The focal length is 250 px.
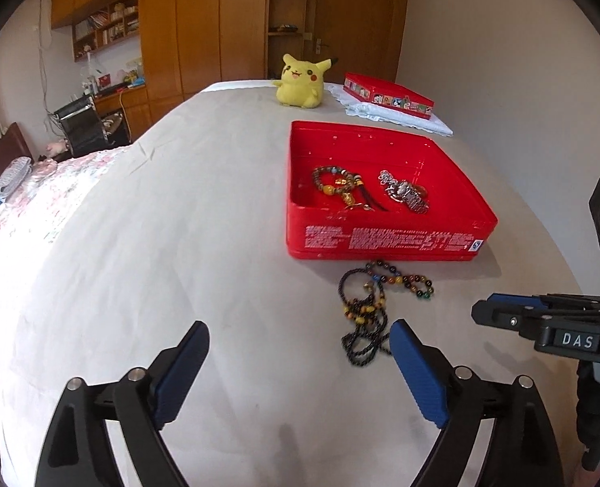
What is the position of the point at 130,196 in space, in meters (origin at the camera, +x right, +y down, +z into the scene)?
(-0.267, -0.077, 0.322)

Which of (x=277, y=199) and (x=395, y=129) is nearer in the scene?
(x=277, y=199)

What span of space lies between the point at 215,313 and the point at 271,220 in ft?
0.43

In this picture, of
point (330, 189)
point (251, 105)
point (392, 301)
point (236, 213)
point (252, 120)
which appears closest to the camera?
point (392, 301)

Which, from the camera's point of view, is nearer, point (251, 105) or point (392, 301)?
point (392, 301)

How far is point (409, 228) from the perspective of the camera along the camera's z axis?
0.23 meters

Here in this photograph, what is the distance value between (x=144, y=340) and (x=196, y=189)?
0.735ft

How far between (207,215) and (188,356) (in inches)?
9.36

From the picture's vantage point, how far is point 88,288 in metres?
0.21

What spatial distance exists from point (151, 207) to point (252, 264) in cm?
18.6

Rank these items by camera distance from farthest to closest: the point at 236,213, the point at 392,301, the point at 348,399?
the point at 236,213 > the point at 392,301 > the point at 348,399

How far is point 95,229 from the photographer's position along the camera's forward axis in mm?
272

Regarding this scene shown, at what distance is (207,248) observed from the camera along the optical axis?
260 mm

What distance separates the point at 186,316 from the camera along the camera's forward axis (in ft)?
0.67

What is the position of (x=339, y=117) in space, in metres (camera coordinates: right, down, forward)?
(0.102, -0.329, 0.583)

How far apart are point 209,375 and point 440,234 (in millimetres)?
259

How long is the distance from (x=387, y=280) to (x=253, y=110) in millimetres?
571

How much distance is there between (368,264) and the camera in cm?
25.3

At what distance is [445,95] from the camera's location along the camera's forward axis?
1354 mm

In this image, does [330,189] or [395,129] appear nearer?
[330,189]

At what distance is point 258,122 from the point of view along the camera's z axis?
522 millimetres

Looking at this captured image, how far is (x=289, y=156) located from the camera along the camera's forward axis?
0.27 m

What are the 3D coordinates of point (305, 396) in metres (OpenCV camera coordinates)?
(0.004, 0.117, 0.165)
